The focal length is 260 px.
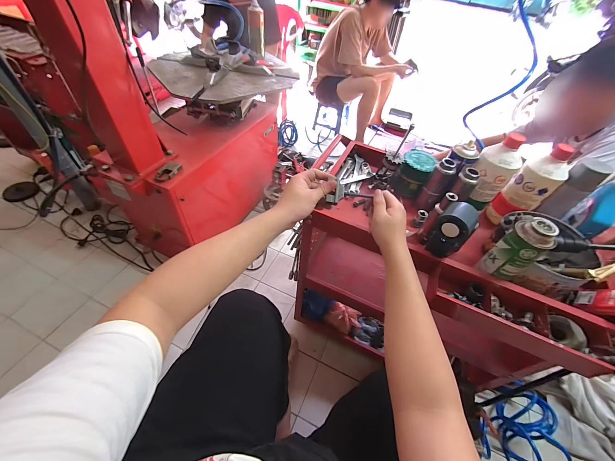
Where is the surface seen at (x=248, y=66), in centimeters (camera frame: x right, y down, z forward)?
(-26.9, -75.1, 120.1)

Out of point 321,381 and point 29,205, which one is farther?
point 29,205

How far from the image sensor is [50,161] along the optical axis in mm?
1271

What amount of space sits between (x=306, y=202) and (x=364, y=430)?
41.4cm

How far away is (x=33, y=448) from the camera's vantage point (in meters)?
0.167

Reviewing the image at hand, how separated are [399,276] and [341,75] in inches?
79.24

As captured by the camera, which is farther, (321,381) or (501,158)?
(321,381)

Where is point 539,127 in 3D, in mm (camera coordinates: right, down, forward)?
(1029, -458, 1166)

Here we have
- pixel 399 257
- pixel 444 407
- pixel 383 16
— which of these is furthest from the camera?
pixel 383 16

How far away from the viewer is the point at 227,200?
1.644 metres

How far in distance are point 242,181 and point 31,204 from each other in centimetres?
123.1

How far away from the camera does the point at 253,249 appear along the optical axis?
1.522 feet

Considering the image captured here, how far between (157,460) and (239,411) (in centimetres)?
13.5

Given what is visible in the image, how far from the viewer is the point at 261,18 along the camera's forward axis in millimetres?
1188

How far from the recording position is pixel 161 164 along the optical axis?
968 millimetres

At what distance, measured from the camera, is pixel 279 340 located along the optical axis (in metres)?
0.605

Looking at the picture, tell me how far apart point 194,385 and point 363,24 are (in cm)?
224.7

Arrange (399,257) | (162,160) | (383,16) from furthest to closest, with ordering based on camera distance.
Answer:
(383,16) > (162,160) > (399,257)

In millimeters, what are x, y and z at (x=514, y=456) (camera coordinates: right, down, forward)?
(740, 809, 940)

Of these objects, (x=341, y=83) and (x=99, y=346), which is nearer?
(x=99, y=346)

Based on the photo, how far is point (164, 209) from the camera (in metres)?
1.394

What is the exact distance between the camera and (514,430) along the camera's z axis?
916 mm

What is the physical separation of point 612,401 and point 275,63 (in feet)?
6.482
